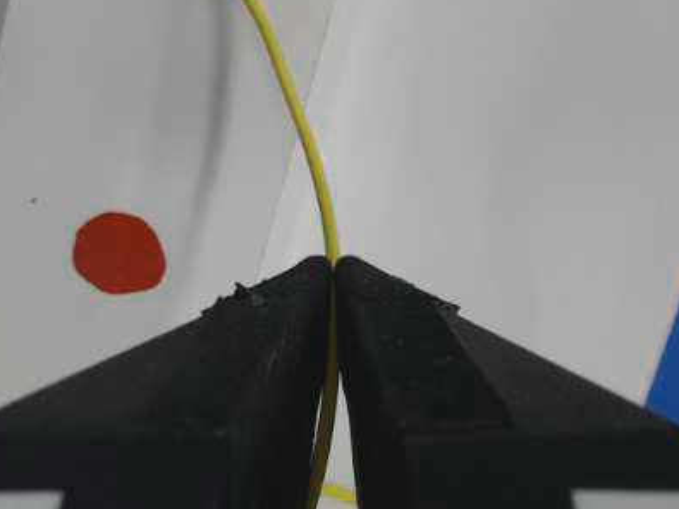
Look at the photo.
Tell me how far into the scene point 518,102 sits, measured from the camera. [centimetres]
Roughly 22 cm.

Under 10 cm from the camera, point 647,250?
No.

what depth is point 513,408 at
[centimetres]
Close to 9 cm.

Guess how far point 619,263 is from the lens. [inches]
Around 9 in.

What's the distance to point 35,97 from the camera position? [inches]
It's 8 in away.

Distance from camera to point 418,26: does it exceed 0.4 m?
No.

